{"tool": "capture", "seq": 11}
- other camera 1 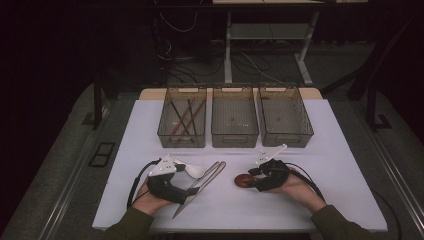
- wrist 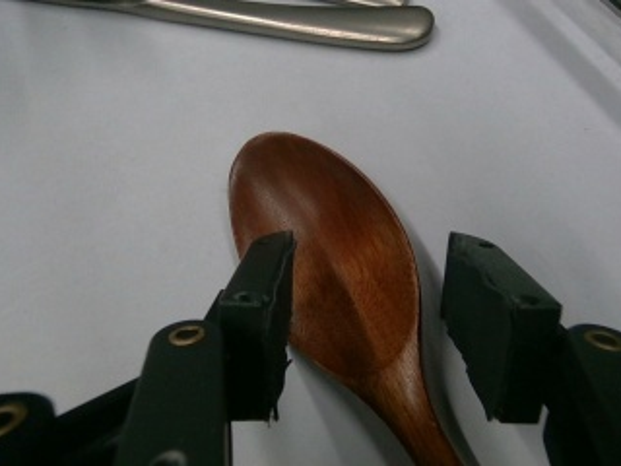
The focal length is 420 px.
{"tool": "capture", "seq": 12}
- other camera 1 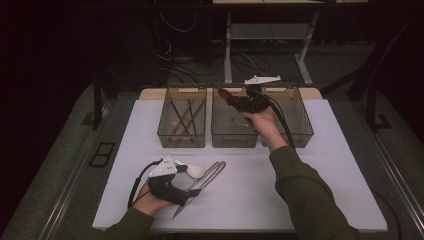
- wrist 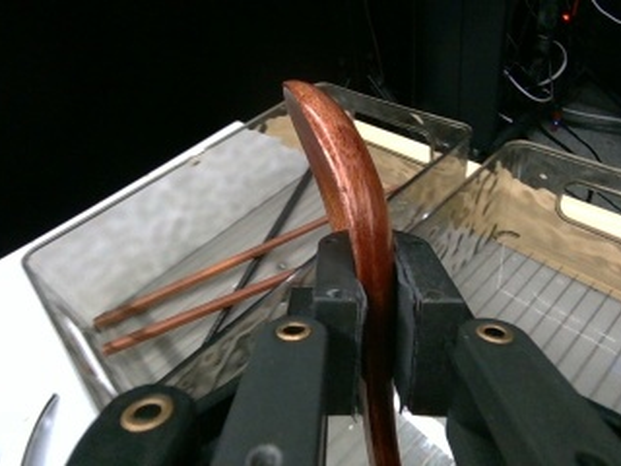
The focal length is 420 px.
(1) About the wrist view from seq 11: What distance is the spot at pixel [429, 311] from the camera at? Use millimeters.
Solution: ~109 millimeters
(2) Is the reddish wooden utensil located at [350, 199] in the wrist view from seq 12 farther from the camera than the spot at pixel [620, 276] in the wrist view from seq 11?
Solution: No
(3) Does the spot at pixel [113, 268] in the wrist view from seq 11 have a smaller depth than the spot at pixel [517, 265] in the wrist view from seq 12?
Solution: Yes
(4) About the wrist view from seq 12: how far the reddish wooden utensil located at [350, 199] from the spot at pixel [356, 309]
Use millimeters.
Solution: ~24 millimeters
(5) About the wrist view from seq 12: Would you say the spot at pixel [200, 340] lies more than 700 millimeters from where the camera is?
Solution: No
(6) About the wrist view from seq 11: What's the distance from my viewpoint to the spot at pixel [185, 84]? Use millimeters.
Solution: ~153 millimeters
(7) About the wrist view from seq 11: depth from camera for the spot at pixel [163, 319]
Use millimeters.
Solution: ~119 millimeters
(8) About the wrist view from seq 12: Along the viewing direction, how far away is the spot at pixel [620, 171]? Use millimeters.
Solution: ~214 millimeters
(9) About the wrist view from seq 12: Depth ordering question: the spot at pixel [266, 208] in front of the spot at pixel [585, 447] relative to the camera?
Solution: No
